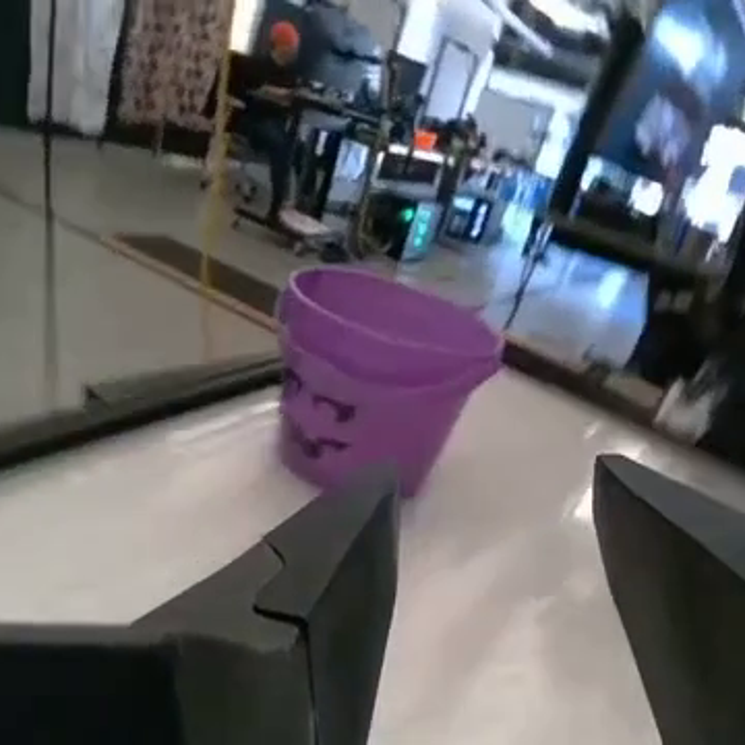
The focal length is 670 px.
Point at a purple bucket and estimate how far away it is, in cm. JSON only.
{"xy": [385, 354], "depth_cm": 38.3}
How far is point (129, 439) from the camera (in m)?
0.407
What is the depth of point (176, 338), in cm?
264.6
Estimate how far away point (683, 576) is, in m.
0.077
